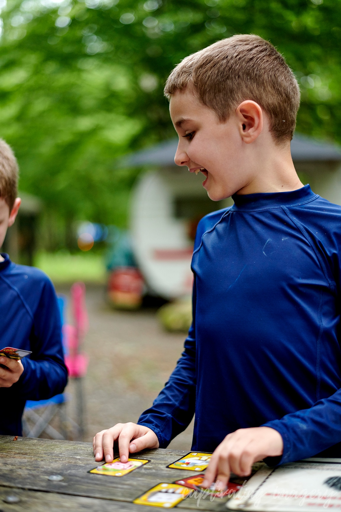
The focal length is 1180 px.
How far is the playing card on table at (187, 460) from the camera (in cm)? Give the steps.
Opposite edges: (166, 466), (212, 454)
True size ≈ 5.5 cm
Apparent size = √((212 - 166)² + (466 - 454)²) = 48 px
Depth = focal length · true size / apparent size = 1180 · 5.5 / 48 = 135.2 cm
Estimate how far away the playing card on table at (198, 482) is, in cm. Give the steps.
Opposite edges: (174, 482), (241, 485)
True size ≈ 7.6 cm
Apparent size = √((241 - 174)² + (485 - 482)²) = 67 px
Depth = focal length · true size / apparent size = 1180 · 7.6 / 67 = 133.9 cm
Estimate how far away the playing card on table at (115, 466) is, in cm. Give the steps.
Opposite edges: (89, 471), (149, 460)
True size ≈ 7.2 cm
Apparent size = √((149 - 89)² + (471 - 460)²) = 61 px
Depth = focal length · true size / apparent size = 1180 · 7.2 / 61 = 139.3 cm
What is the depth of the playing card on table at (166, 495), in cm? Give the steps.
Opposite edges: (133, 502), (192, 490)
True size ≈ 6.7 cm
Apparent size = √((192 - 133)² + (502 - 490)²) = 60 px
Depth = focal length · true size / apparent size = 1180 · 6.7 / 60 = 131.8 cm
